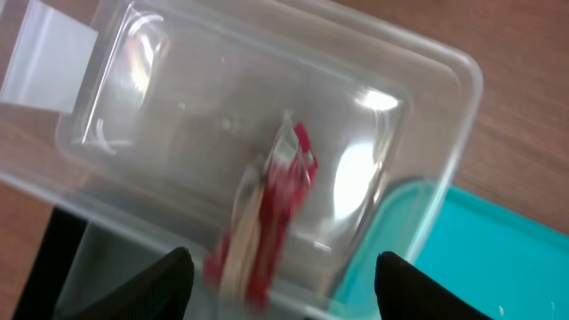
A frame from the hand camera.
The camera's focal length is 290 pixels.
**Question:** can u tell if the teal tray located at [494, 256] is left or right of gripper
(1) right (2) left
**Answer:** (1) right

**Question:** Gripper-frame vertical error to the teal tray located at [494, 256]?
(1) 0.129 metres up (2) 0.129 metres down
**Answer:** (2) 0.129 metres down

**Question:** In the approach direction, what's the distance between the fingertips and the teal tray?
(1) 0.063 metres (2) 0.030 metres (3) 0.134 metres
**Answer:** (3) 0.134 metres

